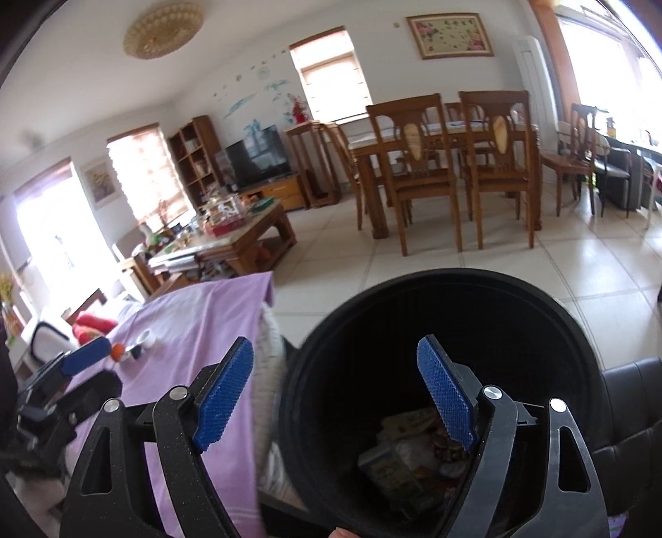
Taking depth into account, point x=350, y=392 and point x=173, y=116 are 541.1 cm apart.
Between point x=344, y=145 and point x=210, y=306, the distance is 210.0 cm.
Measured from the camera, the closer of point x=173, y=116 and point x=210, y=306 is point x=210, y=306.
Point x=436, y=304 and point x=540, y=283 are 133.8 cm apart.
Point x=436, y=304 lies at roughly 27.6 cm from the camera.
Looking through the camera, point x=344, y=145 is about 205.6 cm away.
